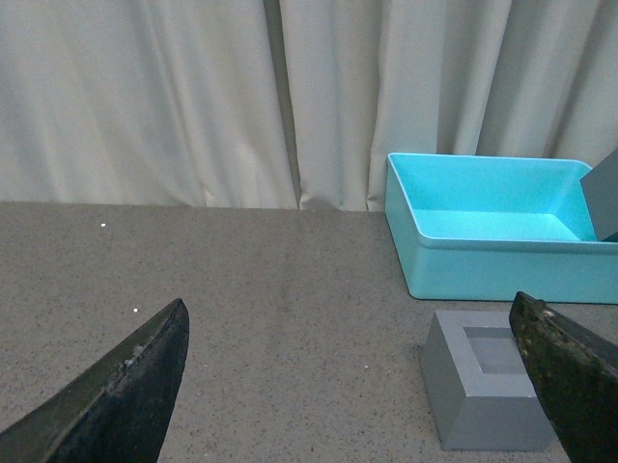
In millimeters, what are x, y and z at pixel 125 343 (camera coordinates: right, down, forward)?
(-38, 22, 79)

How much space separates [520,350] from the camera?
95mm

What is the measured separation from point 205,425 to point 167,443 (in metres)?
0.033

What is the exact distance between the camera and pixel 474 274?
45.4 centimetres

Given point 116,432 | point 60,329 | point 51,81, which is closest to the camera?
point 116,432

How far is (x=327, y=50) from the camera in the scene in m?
0.527

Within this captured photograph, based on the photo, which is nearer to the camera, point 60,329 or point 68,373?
point 68,373

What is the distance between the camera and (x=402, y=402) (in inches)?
14.50

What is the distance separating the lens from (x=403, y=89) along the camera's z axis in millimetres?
554

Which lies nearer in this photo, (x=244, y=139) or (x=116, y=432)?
(x=116, y=432)

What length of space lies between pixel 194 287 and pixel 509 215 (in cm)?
53.6

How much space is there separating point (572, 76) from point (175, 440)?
0.725 metres

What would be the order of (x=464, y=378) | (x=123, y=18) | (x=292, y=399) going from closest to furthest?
(x=464, y=378) < (x=292, y=399) < (x=123, y=18)

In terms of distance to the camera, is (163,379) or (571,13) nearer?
(163,379)

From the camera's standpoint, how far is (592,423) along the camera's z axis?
0.245 ft

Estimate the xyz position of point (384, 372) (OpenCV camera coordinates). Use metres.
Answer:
(0.079, 0.139, 0.396)

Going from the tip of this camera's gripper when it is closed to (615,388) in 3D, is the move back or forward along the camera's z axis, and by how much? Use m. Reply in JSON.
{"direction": "back", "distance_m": 0.033}

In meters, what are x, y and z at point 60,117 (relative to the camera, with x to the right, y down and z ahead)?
(-0.384, -0.187, 0.591)

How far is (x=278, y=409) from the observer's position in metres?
0.360

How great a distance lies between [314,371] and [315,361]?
13mm

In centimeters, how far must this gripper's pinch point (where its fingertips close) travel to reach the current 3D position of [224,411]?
30.5

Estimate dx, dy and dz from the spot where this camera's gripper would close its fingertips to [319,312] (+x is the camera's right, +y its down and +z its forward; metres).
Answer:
(0.003, 0.071, 0.365)

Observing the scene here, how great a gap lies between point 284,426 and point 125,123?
49.2 cm

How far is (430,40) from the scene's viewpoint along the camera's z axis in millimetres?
520

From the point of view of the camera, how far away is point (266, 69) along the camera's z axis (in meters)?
0.545

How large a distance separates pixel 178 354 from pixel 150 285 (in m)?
0.447

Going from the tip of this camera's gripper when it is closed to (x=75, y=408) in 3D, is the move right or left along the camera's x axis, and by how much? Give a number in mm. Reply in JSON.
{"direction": "left", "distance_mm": 49}
